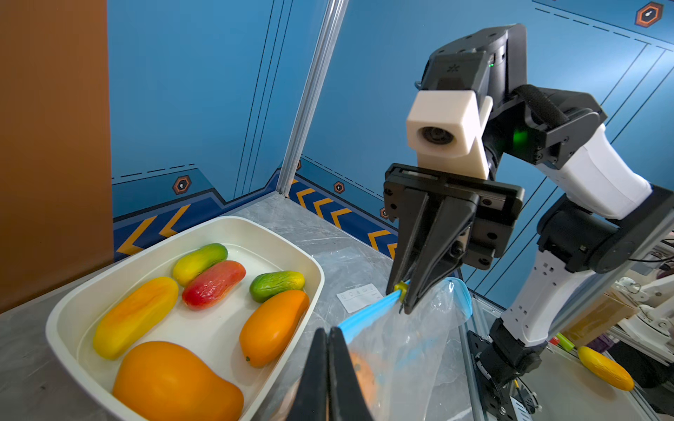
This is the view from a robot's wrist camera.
depth of the spot at (503, 339): 20in
distance from camera to the spot at (262, 331): 15in
distance camera to the spot at (570, 306): 28in
the spot at (136, 273) observed depth: 15in
viewer distance to the spot at (203, 26): 16in
distance camera to the spot at (291, 172): 37in
